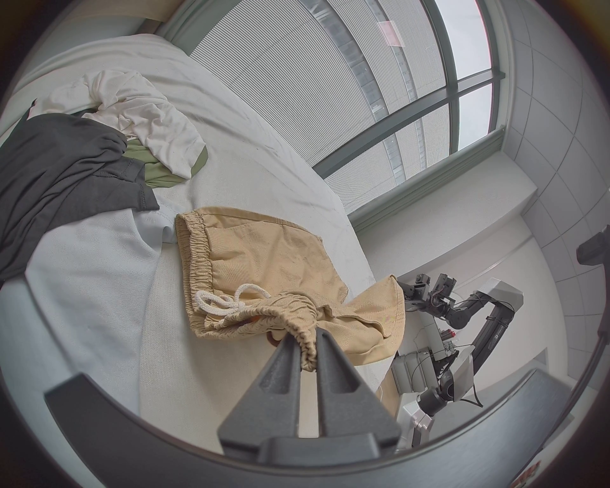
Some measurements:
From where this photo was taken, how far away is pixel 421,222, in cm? around 174.4 cm
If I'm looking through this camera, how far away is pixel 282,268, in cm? around 32.4 cm
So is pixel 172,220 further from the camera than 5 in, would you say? yes
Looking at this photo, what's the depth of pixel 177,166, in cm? around 21.1 cm
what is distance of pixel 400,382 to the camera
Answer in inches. around 60.2 in
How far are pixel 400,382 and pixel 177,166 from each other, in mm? around 2744 mm
